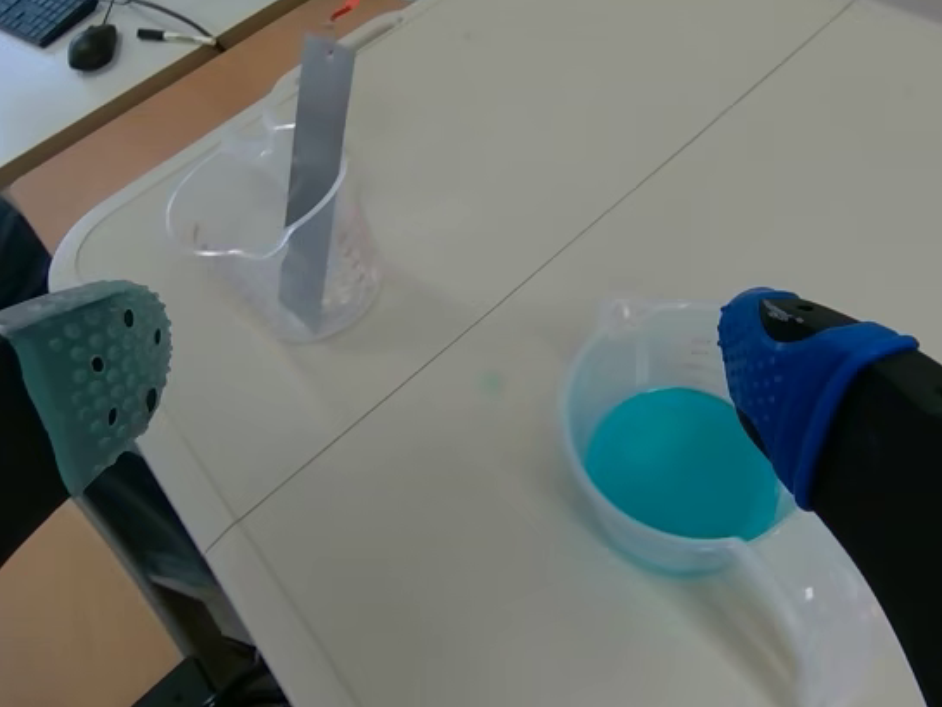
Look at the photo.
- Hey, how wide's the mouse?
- 62 millimeters
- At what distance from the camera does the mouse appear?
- 953 millimeters
